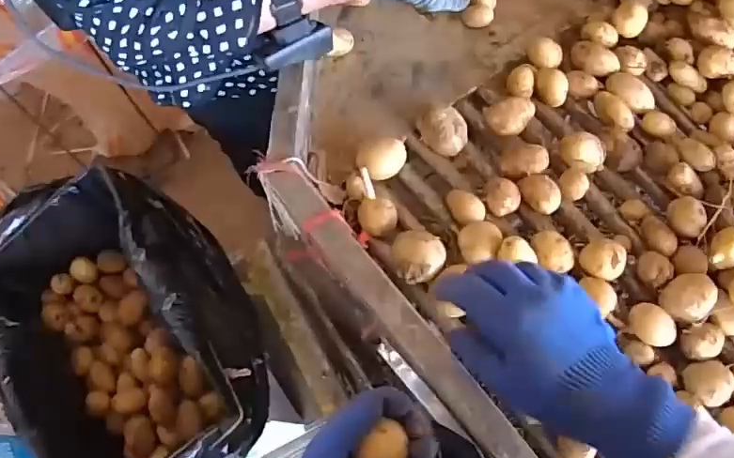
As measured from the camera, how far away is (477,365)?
36.1 cm

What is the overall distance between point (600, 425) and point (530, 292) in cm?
8.9

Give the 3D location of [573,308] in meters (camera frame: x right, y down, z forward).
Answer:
(0.124, 0.045, 0.329)

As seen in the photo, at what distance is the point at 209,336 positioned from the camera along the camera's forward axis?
63.1 cm

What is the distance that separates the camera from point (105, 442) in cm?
76.9

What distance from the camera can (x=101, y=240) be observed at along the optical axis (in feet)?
2.706

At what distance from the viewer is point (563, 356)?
0.312 meters

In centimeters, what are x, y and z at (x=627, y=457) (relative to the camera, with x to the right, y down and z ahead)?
(15.1, 12.5, 28.7)

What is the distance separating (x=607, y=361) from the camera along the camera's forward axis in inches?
12.25

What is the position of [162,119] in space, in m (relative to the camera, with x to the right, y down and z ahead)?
(-0.539, -0.309, 1.464)

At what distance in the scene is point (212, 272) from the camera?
2.192ft

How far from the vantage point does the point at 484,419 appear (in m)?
0.404

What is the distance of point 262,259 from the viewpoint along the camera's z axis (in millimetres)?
929
